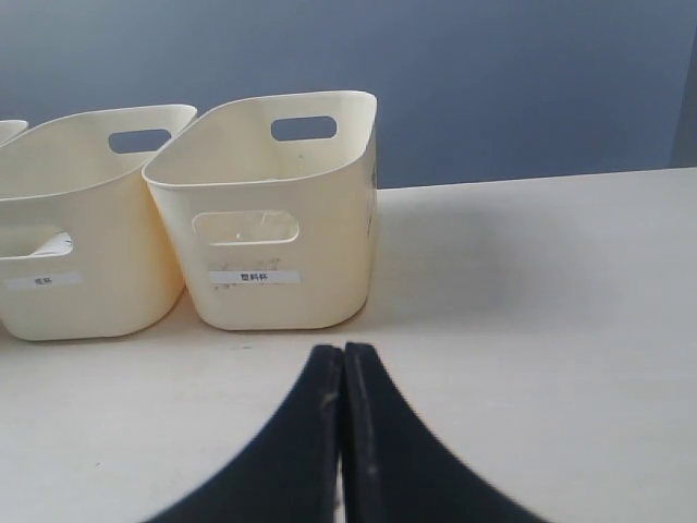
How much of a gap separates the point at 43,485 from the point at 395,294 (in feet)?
0.952

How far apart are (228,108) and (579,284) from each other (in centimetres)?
38.6

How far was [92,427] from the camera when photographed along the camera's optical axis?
1.244 feet

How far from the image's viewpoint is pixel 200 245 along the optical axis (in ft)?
1.307

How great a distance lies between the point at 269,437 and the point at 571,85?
95.8 centimetres

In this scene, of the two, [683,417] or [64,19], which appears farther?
[64,19]

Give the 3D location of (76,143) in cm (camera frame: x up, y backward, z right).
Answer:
(10.7, -60.3, -30.0)

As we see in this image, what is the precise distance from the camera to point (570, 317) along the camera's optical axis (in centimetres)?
42.3

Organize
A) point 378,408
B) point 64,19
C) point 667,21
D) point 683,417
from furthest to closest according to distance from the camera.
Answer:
point 64,19, point 667,21, point 683,417, point 378,408

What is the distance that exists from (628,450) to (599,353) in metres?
0.084

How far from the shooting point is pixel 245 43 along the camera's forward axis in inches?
36.09

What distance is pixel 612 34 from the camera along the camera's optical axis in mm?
862

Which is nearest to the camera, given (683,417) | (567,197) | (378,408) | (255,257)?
(378,408)

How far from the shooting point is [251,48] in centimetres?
92.0

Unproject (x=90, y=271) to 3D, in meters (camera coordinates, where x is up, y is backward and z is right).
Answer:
(-0.025, -0.423, -0.200)

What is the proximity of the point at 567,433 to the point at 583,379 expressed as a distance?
5.0 cm

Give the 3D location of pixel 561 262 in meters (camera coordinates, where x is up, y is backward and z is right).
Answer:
(-0.021, -0.491, 0.195)

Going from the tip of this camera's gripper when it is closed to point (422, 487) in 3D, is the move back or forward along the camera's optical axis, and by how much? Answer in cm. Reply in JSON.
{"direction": "back", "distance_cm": 5.4}

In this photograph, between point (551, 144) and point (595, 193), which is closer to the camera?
point (595, 193)

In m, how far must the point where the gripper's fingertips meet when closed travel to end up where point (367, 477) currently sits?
0.051

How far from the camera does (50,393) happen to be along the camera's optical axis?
41.5 centimetres

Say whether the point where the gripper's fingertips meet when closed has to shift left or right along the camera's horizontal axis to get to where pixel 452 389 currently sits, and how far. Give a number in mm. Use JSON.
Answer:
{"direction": "right", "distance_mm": 73}

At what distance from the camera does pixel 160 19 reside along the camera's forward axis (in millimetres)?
908

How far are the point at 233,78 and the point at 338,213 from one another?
0.653 metres

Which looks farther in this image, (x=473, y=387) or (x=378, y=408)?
(x=473, y=387)

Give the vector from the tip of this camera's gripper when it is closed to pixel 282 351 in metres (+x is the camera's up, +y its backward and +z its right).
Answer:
(-0.057, -0.305, -0.050)

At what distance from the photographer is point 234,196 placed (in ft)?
1.211
